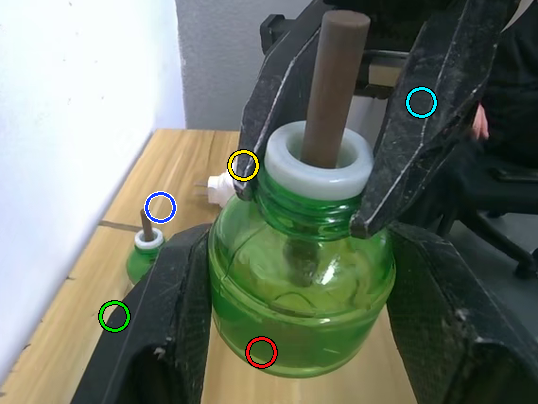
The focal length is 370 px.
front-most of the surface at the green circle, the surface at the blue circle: the surface at the green circle
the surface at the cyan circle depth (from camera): 72 mm
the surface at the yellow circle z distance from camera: 82 mm
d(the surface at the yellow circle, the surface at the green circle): 39 mm
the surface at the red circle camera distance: 80 mm
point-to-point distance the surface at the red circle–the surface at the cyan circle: 60 mm
